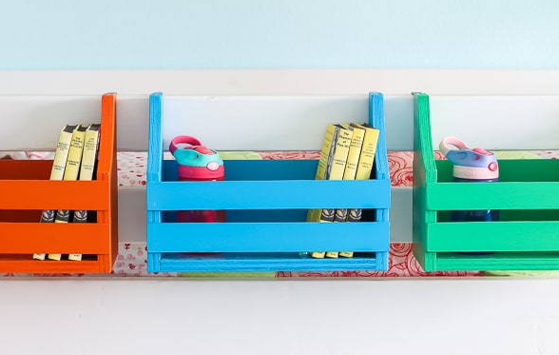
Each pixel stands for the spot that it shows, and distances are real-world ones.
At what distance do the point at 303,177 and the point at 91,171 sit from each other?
0.36 metres

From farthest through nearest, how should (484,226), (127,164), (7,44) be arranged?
(7,44)
(127,164)
(484,226)

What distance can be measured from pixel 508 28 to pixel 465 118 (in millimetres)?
1055

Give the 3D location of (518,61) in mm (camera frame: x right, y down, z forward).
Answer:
(661, -321, 2215)

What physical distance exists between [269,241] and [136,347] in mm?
317

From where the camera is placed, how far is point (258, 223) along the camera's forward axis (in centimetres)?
118

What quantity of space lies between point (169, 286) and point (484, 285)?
513mm

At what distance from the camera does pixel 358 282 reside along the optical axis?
131cm

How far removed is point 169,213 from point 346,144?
1.07ft

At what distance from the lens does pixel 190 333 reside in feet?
4.29

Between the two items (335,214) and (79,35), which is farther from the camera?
(79,35)

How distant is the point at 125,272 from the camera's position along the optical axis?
1.35 m

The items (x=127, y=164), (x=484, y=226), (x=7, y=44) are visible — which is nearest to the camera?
(x=484, y=226)

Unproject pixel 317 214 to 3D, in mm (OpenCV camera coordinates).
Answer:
(59, 58, 1247)

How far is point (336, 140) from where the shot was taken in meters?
1.19

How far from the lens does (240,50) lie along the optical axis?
7.17ft

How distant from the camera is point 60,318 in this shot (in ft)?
4.27

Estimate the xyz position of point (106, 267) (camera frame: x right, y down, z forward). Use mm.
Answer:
(-258, 134, 1184)

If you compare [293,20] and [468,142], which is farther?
[293,20]

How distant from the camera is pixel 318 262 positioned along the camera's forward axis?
47.0 inches

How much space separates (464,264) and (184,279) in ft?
1.48

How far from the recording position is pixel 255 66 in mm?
2192

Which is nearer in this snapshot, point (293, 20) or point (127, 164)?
point (127, 164)
